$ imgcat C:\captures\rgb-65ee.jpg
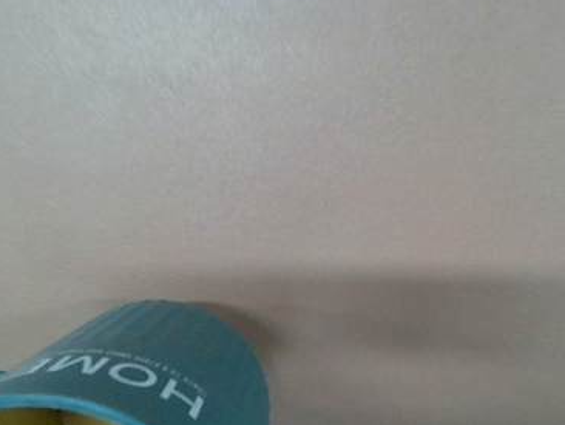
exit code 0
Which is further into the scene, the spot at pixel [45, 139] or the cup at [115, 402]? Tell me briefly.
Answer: The spot at pixel [45, 139], I'd say.
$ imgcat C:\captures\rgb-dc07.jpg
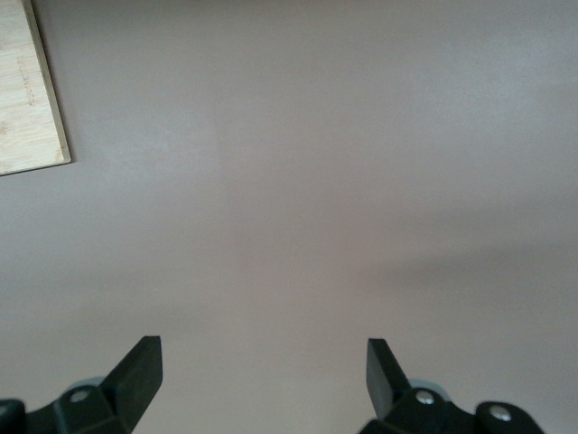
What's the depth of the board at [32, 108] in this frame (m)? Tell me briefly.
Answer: 0.51m or so.
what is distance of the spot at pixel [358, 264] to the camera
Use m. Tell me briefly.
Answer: It's roughly 0.54m from the lens.
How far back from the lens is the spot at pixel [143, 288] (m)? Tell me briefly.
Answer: I'd say 0.56m.
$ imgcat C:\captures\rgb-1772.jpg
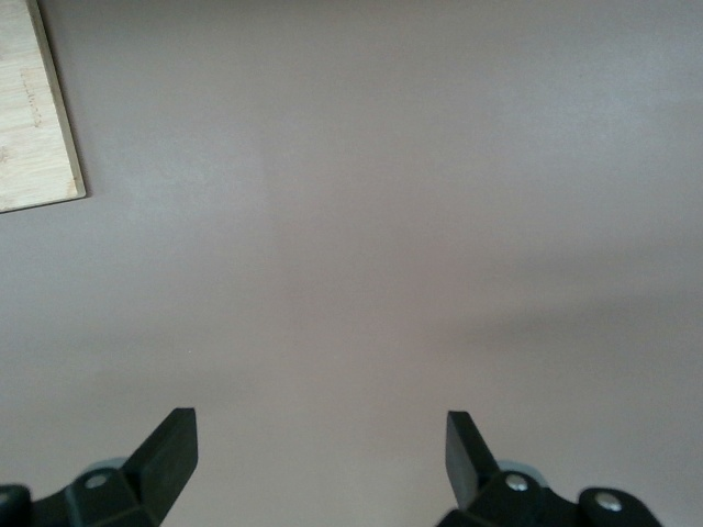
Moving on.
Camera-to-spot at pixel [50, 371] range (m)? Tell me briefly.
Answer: Looks like 0.57m.
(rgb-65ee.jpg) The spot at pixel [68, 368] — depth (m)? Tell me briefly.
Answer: That's 0.13m.
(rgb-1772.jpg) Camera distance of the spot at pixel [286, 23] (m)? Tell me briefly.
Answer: About 0.49m.
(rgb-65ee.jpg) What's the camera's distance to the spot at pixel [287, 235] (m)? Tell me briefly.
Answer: Estimated at 0.22m.
